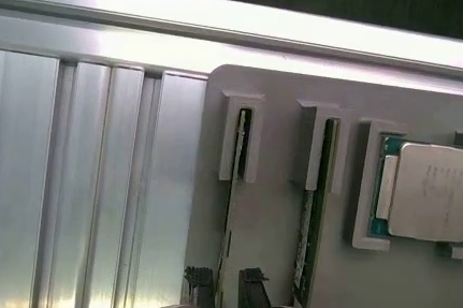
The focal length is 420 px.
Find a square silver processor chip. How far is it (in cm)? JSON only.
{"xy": [437, 177], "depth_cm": 18.6}
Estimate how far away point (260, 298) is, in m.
0.124
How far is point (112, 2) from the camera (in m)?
0.193
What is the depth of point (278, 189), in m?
0.197
